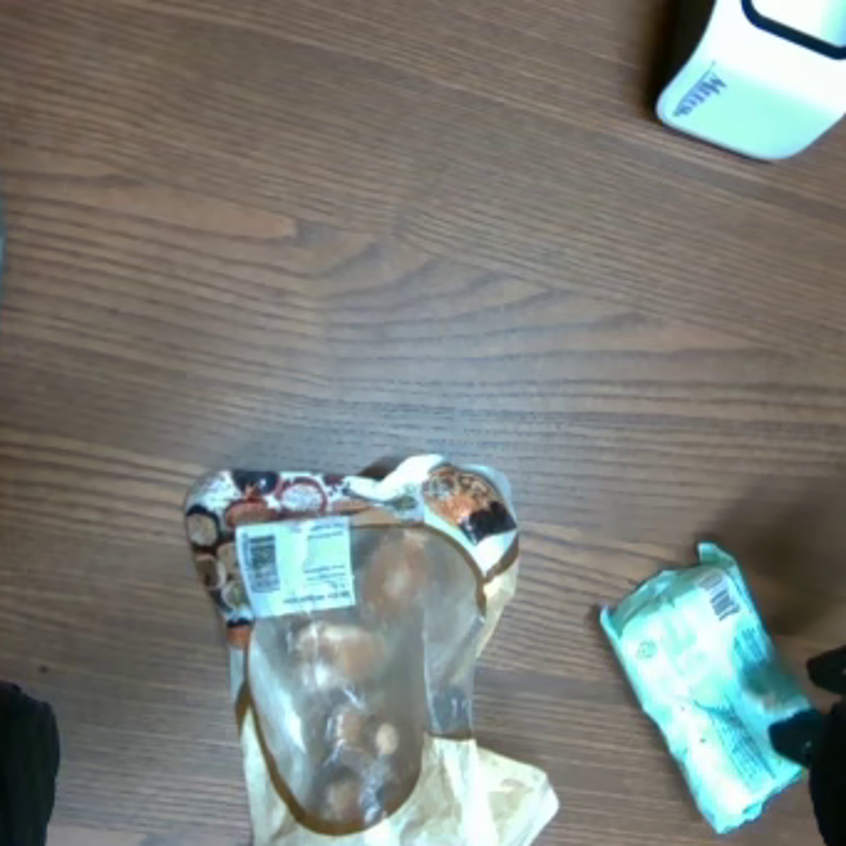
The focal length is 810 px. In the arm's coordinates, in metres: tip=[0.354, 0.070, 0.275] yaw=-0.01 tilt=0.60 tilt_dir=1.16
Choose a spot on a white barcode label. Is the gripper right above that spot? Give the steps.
White barcode label: pixel (293, 554)
Where the gripper would land: (268, 581)
Error right in the picture ≈ 0.010 m
Error up in the picture ≈ 0.012 m
Picture right, in the arm's axes = (cos(yaw), sin(yaw)) = (cos(-0.01), sin(-0.01)) = (1.000, -0.010)
Picture up, in the arm's axes = (-sin(yaw), cos(yaw)) = (0.010, 1.000)
Move = error right × picture right + error up × picture up = 0.010 × (1.000, -0.010) + 0.012 × (0.010, 1.000) = (0.010, 0.012) m
Target = tip + move = (0.354, 0.070) + (0.010, 0.012) = (0.364, 0.082) m
Distance to move = √(0.010² + 0.012²) = 0.016 m
Lined up (within 0.02 m)? 0.016 < 0.02, so yes
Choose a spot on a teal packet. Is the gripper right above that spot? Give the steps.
Teal packet: pixel (713, 683)
Where the gripper would land: (268, 581)
Error right in the picture ≈ 0.213 m
Error up in the picture ≈ -0.050 m
Picture right, in the arm's axes = (cos(yaw), sin(yaw)) = (cos(-0.01), sin(-0.01)) = (1.000, -0.010)
Picture up, in the arm's axes = (-sin(yaw), cos(yaw)) = (0.010, 1.000)
Move = error right × picture right + error up × picture up = 0.213 × (1.000, -0.010) + (-0.050) × (0.010, 1.000) = (0.212, -0.052) m
Target = tip + move = (0.354, 0.070) + (0.212, -0.052) = (0.566, 0.018) m
Distance to move = √(0.212² + (-0.052)²) = 0.218 m
Lined up (within 0.02 m)? 0.218 ≥ 0.02, so no
